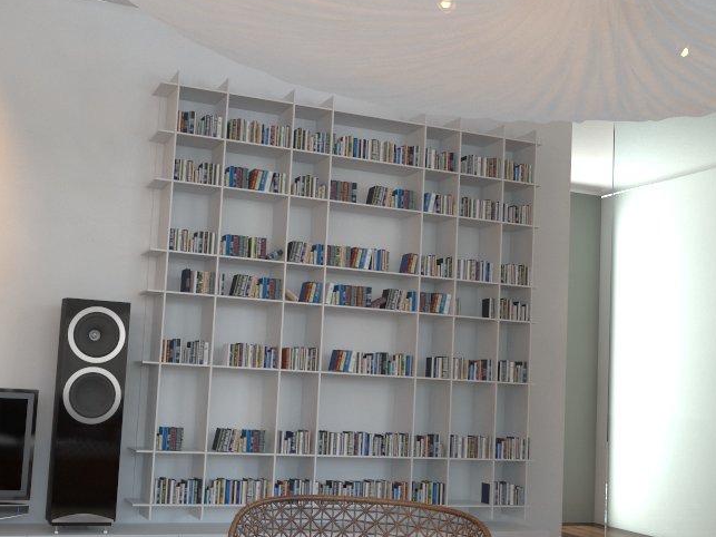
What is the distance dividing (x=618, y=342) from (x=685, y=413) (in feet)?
1.15

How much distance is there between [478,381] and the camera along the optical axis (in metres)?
5.09

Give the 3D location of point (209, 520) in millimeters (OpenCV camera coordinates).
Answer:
(-712, 1212, 4689)

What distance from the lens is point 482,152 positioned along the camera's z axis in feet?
18.0

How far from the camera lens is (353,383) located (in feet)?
16.6

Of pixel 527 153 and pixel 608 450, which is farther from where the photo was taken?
pixel 527 153

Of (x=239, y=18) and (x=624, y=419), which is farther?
(x=624, y=419)

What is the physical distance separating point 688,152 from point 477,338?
2.68 m

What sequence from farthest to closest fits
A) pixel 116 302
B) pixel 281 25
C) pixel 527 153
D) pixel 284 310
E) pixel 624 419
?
pixel 527 153
pixel 284 310
pixel 116 302
pixel 624 419
pixel 281 25

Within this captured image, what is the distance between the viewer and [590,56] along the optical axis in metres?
1.38

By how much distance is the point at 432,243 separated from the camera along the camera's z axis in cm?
531

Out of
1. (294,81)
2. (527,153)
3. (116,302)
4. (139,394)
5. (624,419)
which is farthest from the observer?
(527,153)

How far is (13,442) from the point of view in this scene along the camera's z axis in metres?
4.19

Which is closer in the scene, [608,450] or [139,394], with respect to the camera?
[608,450]

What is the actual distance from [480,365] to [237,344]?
1311 millimetres

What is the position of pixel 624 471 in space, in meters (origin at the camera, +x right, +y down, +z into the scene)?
(0.78, 0.59, 2.89)

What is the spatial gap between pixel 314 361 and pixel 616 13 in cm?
357

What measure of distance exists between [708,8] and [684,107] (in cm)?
36

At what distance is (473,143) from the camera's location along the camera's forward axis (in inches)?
213

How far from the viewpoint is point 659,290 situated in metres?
2.82

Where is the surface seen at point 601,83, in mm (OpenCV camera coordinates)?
(351, -267, 1435)

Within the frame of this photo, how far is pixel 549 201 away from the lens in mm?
5637

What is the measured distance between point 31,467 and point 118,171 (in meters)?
1.43
